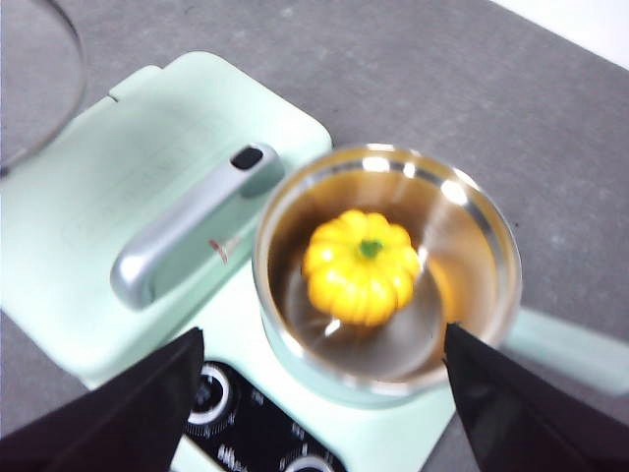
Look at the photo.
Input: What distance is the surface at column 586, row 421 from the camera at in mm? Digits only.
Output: 75
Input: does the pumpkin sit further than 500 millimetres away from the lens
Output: nope
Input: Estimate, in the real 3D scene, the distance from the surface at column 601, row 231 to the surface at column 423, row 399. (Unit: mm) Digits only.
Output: 279
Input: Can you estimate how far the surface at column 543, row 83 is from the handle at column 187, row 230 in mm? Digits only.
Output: 475
